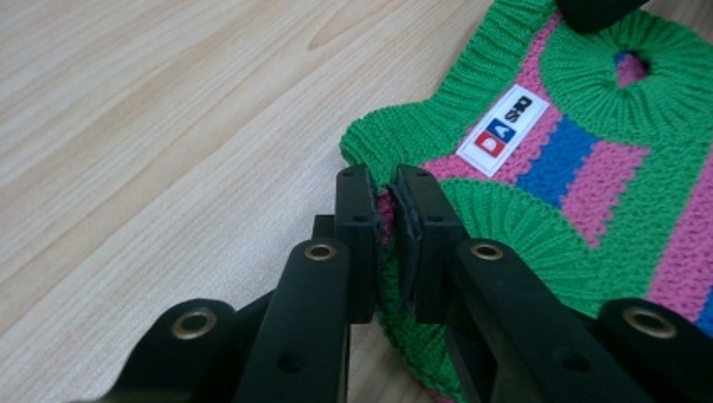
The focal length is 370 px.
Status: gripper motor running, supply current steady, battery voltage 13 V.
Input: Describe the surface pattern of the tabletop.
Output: Light wood grain
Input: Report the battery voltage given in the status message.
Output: The battery voltage is 13 V.
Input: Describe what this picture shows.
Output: A black gripper is holding the edge of a colourful knitted garment lying on a wooden surface.
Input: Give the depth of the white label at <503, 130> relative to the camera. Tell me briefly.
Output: Looks like 11.5 centimeters.
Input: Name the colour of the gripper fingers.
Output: Black
